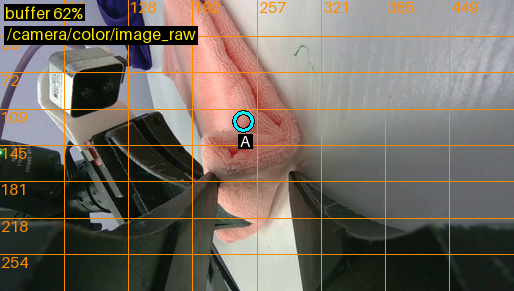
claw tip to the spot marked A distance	3.2 cm.
